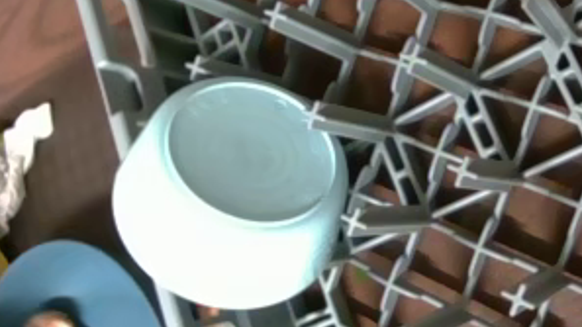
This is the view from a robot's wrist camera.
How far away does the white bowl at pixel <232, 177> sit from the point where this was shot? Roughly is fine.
Its depth is about 29 cm.

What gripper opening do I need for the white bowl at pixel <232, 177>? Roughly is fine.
I'd estimate 10 cm.

